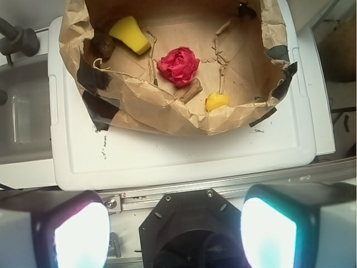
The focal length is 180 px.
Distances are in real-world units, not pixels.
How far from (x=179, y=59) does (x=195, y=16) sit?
0.104 m

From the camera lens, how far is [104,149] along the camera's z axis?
28.0 centimetres

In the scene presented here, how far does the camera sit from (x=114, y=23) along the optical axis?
0.275 metres

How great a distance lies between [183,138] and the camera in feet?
0.929

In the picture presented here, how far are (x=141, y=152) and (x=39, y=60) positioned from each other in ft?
0.762

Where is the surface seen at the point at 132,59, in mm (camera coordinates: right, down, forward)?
(-59, -123, 291)

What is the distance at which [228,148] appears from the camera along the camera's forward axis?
11.16 inches

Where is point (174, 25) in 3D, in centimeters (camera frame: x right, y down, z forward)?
(0.8, -18.2, 29.5)

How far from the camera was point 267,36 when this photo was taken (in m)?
0.180

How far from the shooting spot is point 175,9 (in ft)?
0.946

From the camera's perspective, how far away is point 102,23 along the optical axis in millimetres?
277

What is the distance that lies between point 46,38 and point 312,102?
0.462 m

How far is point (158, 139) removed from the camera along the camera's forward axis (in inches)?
11.12

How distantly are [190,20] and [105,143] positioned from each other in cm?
24.2
